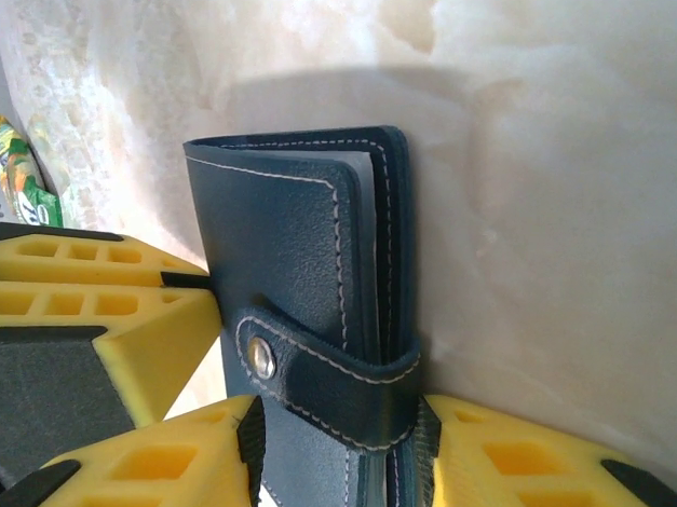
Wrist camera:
(1) Distance of the spot at pixel (441, 227) from the lens? Give it in centimeters. Round it. Digits only.
Solution: 8
(2) How far off is the spot at pixel (188, 400) from the spot at pixel (599, 230)? Give it in centimeters. Round it. Digits only.
Solution: 23
(3) what depth is the spot at pixel (371, 314) at
Give it in centimeters. Round it. Digits only.
Solution: 8
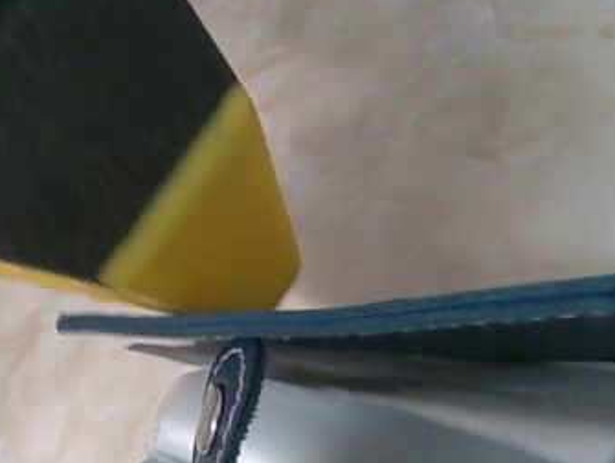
(4) Distance of the spot at pixel (89, 232) from the lens? Give it in centimeters. Round it. Digits only.
Solution: 10
(5) How far off is the spot at pixel (180, 65) from the spot at pixel (289, 33)? Give it in centimeters. Round it. Digits only.
Solution: 22
(6) what depth is the spot at pixel (87, 138) at
Give it in centimeters. Round it. Digits only.
Solution: 10
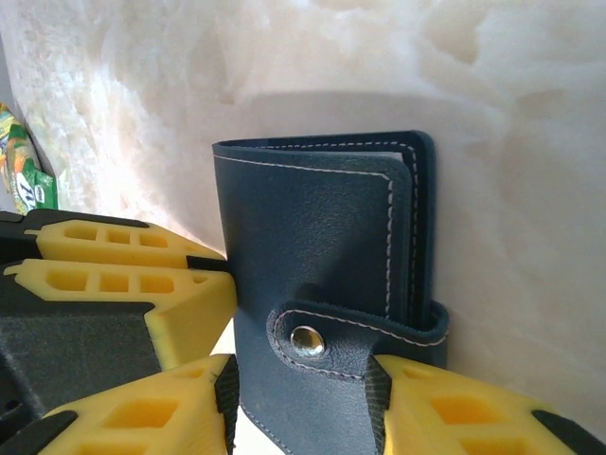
(7) Distance of the spot at pixel (381, 309) from the lens? Give it in centimeters. Round it. Digits only.
Solution: 9
(8) How far off is the spot at pixel (393, 28) from the spot at pixel (308, 27)? Give it in centimeters. Round it. Digits only.
Solution: 3
(9) what depth is the spot at pixel (308, 27) at
Give it in centimeters. Round it. Digits only.
Solution: 10
